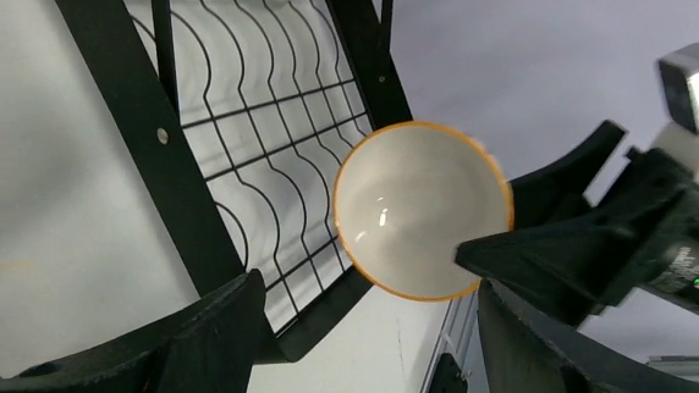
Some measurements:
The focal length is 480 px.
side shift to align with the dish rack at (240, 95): Left: 112 millimeters
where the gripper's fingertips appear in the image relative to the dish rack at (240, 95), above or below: Below
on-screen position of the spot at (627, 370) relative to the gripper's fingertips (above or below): Below
